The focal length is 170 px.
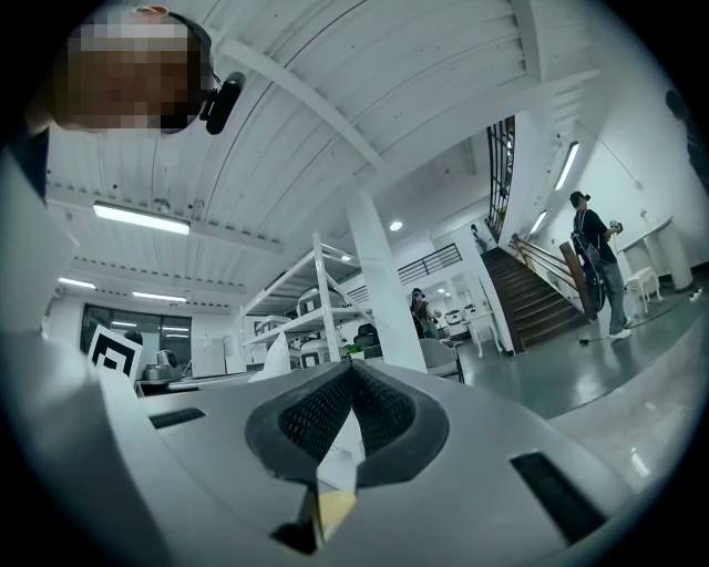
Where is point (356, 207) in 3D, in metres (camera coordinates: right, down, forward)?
(0.009, -0.732, 1.614)

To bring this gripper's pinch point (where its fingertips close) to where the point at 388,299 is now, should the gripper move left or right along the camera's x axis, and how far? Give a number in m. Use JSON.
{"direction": "right", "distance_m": 0.263}

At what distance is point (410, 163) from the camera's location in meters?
1.387

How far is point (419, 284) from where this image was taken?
6.201m

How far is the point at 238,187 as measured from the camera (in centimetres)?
144.2

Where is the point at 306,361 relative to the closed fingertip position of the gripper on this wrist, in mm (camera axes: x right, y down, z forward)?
(-406, 640, 1193)

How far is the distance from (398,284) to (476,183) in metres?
6.387

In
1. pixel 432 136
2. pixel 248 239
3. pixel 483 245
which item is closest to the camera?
pixel 432 136

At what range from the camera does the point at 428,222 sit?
5.913m

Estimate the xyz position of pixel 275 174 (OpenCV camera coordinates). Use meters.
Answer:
(-0.820, -1.082, 1.453)

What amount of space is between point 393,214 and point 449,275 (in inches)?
117.07

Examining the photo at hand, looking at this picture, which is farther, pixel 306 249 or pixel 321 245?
pixel 306 249

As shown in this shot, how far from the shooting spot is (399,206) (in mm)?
5432

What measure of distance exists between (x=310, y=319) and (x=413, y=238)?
21.345ft

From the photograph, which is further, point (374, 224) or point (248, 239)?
point (248, 239)

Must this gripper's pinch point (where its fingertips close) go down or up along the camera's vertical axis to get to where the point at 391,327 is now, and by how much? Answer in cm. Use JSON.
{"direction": "down", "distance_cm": 30.3}

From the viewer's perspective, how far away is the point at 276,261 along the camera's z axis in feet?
8.761

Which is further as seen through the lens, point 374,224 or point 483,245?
point 483,245

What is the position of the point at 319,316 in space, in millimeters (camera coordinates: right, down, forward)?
(-223, 228, 1017)

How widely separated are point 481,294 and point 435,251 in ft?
11.852

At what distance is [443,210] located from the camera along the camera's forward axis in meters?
5.504

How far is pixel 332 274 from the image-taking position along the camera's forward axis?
1.553 metres

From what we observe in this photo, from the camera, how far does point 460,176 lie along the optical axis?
16.256 feet

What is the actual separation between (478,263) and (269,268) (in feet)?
12.142

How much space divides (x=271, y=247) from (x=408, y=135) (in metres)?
2.283

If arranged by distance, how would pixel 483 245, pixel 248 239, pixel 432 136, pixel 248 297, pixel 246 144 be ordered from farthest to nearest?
pixel 483 245
pixel 248 297
pixel 248 239
pixel 432 136
pixel 246 144

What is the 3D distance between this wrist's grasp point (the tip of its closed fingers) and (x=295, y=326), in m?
1.221
